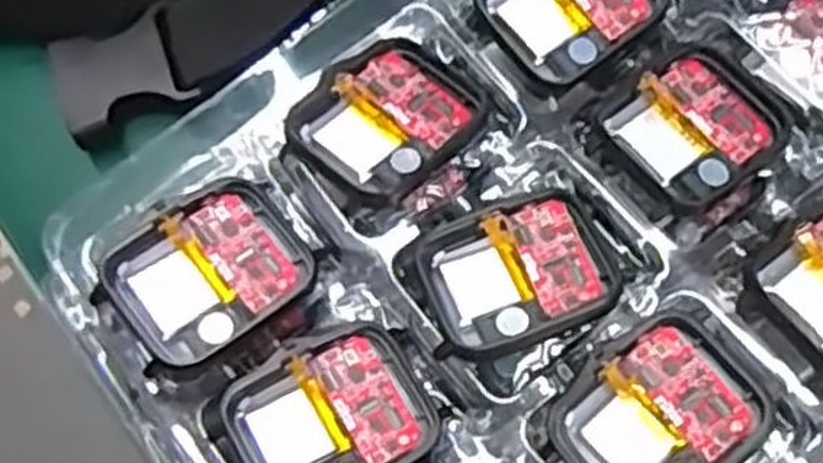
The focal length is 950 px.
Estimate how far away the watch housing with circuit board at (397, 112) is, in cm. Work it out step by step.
Edges: (330, 179), (440, 68)
Physical span ≈ 3.9 cm
Apparent span = √((440 - 330)² + (179 - 68)²) = 156 px
Depth = focal length × physical span / apparent span = 950 × 3.9 / 156 = 23.8 cm
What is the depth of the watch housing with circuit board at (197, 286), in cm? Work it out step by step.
Edges: (132, 329), (282, 222)
Physical span ≈ 4.3 cm
Apparent span = √((282 - 132)² + (329 - 222)²) = 184 px
Depth = focal length × physical span / apparent span = 950 × 4.3 / 184 = 22.2 cm
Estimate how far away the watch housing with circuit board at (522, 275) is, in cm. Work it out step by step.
Edges: (429, 316), (597, 238)
Physical span ≈ 4.4 cm
Apparent span = √((597 - 429)² + (316 - 238)²) = 185 px
Depth = focal length × physical span / apparent span = 950 × 4.4 / 185 = 22.6 cm
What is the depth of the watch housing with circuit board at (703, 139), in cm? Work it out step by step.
Edges: (641, 74), (756, 173)
Physical span ≈ 3.8 cm
Apparent span = √((756 - 641)² + (173 - 74)²) = 152 px
Depth = focal length × physical span / apparent span = 950 × 3.8 / 152 = 23.8 cm
